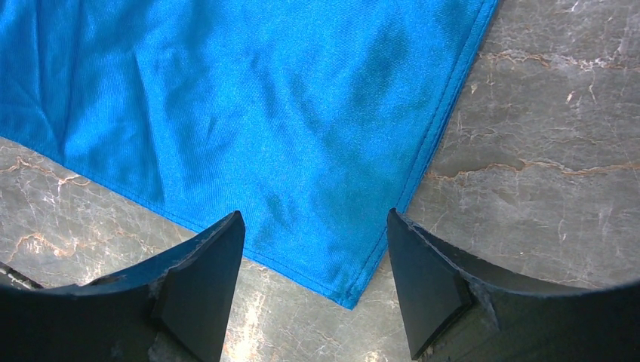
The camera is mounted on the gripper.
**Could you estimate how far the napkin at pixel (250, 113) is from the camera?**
19.4 centimetres.

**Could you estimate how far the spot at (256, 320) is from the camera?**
22.3 centimetres.

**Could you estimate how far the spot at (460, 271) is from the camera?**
8.0 centimetres.

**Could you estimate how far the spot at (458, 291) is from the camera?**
7.3 centimetres.

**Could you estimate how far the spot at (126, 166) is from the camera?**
23.2 centimetres.

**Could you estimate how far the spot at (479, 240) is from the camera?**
16.7 centimetres.

